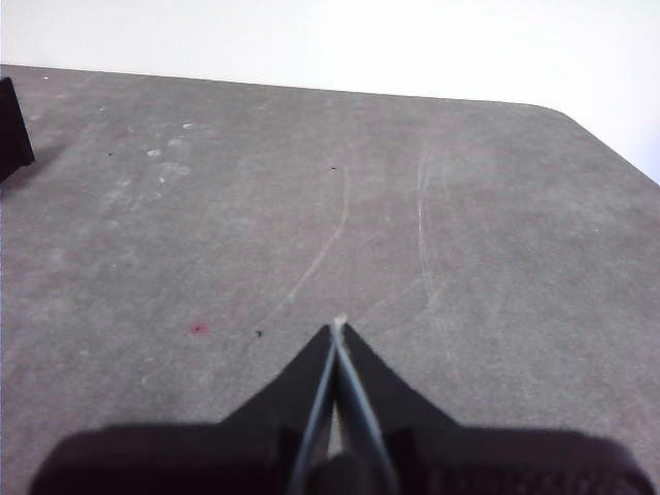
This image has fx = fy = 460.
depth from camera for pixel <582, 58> approximately 70.9 cm
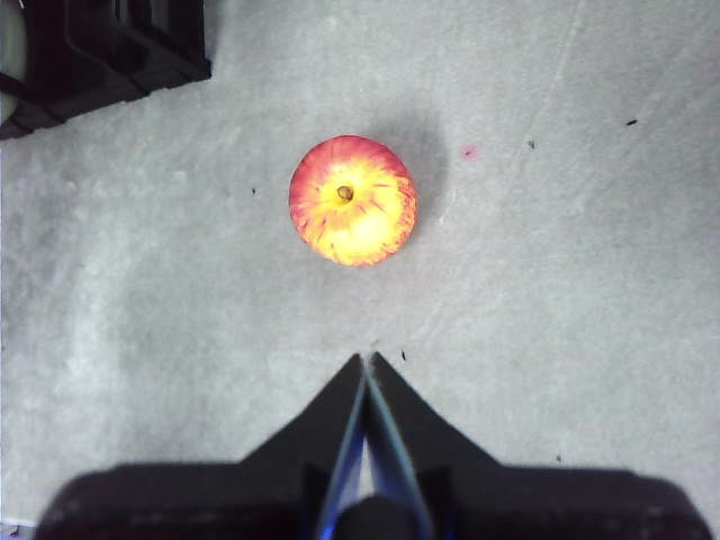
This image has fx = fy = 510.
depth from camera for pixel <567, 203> approximately 29.0 cm
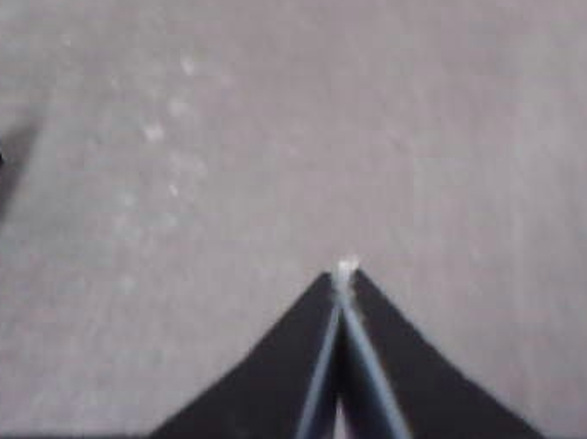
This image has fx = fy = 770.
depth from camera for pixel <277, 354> approximately 9.9 cm
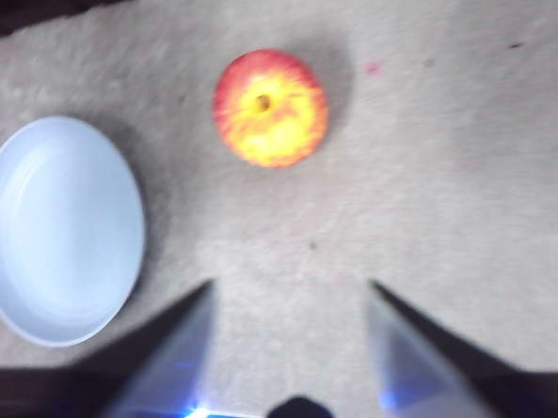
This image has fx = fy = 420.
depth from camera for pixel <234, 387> approximately 33.7 cm
